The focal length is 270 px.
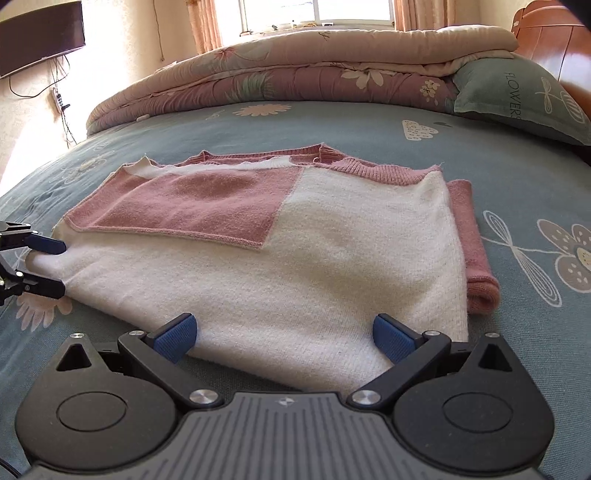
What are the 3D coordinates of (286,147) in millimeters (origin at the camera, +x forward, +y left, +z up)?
(388, -2, 157)

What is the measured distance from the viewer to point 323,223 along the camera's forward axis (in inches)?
7.92

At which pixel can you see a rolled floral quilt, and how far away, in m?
(295, 74), 0.676 m

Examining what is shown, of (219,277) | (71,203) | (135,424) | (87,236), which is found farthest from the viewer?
(71,203)

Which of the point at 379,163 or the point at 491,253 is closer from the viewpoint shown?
the point at 491,253

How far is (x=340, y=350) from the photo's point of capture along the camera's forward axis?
0.133 metres

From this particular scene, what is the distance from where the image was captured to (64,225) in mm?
270

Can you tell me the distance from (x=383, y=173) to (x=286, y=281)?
170 millimetres

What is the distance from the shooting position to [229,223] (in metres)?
0.213

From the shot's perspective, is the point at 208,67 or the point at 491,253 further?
the point at 208,67

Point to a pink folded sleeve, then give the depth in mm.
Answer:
(476, 251), 159 mm

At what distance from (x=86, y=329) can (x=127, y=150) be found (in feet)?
1.739

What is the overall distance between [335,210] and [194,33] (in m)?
2.735

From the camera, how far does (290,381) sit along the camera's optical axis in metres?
0.125

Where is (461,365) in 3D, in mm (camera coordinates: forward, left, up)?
(75, -61, -39)

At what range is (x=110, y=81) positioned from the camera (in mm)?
1505

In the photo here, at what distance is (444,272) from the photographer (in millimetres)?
147

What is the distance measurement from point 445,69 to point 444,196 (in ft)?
2.075

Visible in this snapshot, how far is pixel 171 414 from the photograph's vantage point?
0.048 metres

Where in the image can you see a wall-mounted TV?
(40, 40)

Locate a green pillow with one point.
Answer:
[524, 99]
